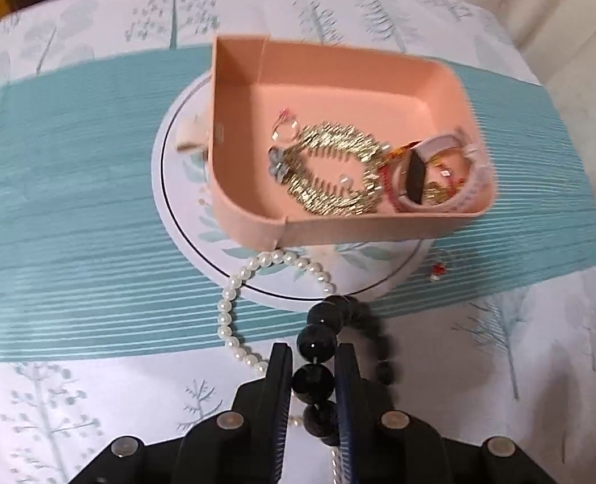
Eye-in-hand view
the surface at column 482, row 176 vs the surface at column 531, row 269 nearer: The surface at column 482, row 176.
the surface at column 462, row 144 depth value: 9.1 in.
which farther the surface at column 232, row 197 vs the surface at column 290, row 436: The surface at column 232, row 197.
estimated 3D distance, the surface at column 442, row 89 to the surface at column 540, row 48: 12.0 in.
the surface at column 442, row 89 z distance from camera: 9.6 in.
